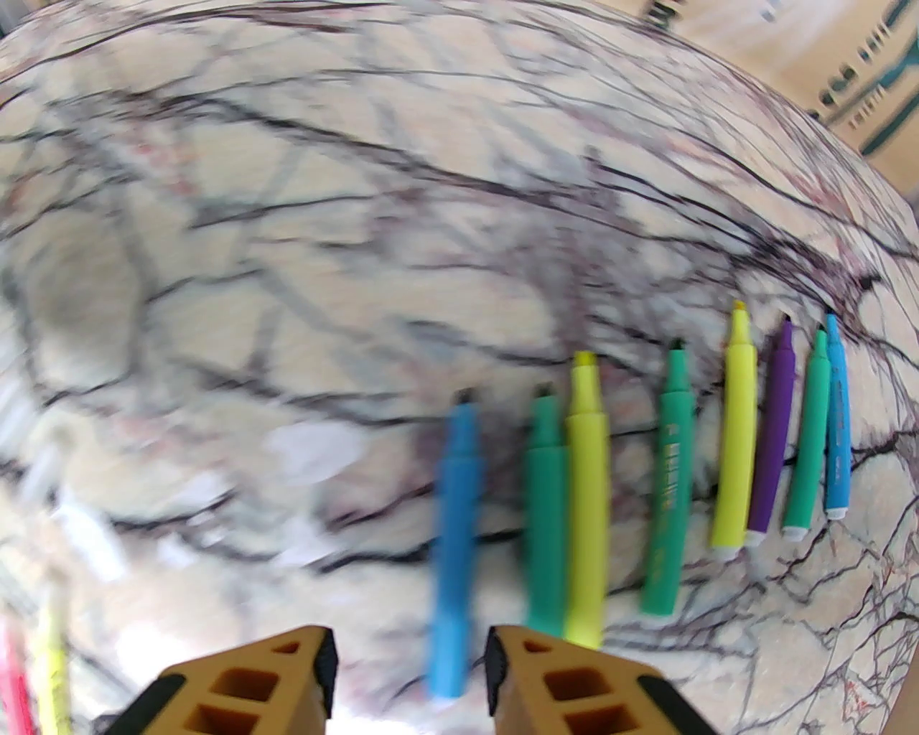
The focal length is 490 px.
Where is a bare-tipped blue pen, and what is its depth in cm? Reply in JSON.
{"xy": [454, 545], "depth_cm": 16.1}
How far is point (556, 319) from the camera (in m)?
0.197
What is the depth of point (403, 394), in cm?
18.7
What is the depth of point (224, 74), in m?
0.234
